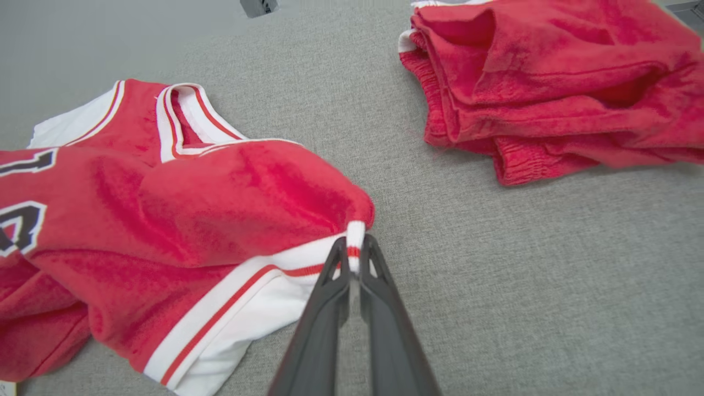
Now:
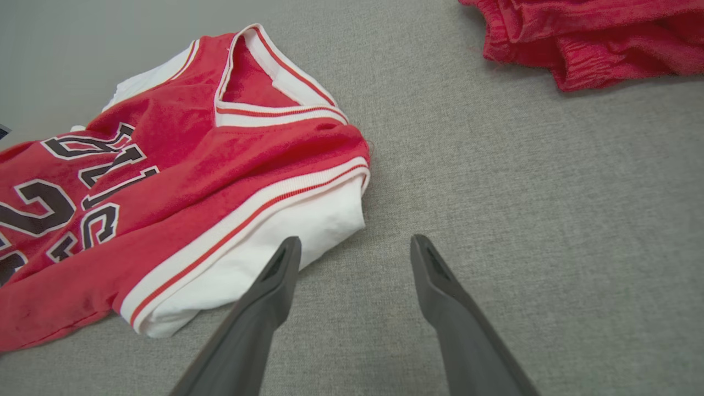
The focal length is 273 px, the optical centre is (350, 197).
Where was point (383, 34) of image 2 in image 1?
[326, 94]
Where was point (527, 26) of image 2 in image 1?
[463, 131]
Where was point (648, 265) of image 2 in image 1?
[572, 379]
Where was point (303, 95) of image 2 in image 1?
hidden
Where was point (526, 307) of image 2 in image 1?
out of view
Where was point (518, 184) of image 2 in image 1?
[456, 289]
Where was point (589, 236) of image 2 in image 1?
[520, 347]
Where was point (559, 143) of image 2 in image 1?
[496, 243]
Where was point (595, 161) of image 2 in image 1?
[529, 264]
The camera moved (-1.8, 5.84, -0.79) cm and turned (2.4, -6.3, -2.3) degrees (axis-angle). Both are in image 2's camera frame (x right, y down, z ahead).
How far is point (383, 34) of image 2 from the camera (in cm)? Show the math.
Same point in image 1: (326, 94)
Lens distortion: small
With the camera's turn undone = (326, 94) rotated by (-2.4, 6.3, 2.3) degrees = (360, 107)
Disparity in y = 107 - 34 = 73 px
Pixels from centre = 107 - 197 = -90 px
Depth = (focal length * move down - pixels from centre * move ahead) / disparity = (273 * 5.84 - (-90) * (-0.79)) / 73 = (1594.32 - 71.1) / 73 = 1523.22 / 73 = 20.9 cm
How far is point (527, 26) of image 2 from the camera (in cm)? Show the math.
Same point in image 1: (463, 131)
Lens distortion: too large to triangulate
Estimated depth ≈ 12.6 cm
